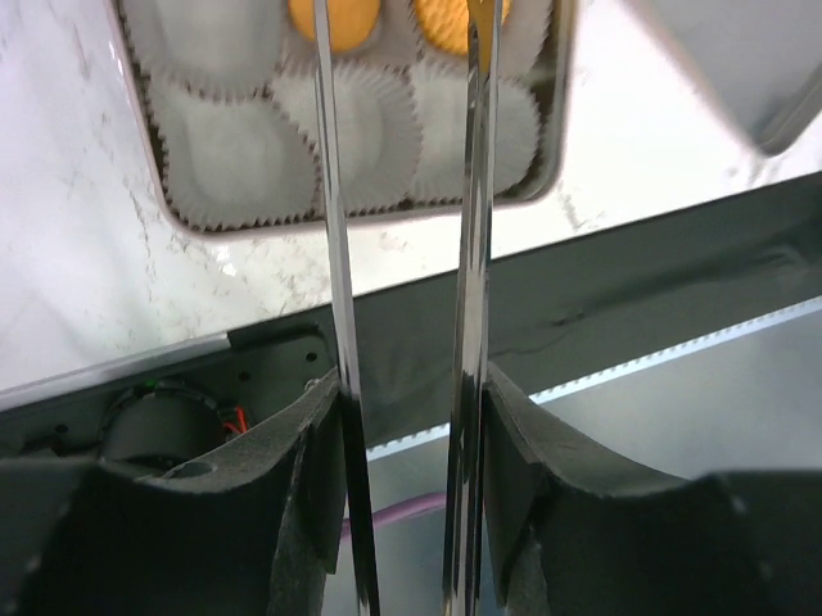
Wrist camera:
end effector advance needed to reach the orange cookie at column 355, row 22: 16.1 cm
lateral move to align with the orange cookie at column 355, row 22: left: 2.6 cm
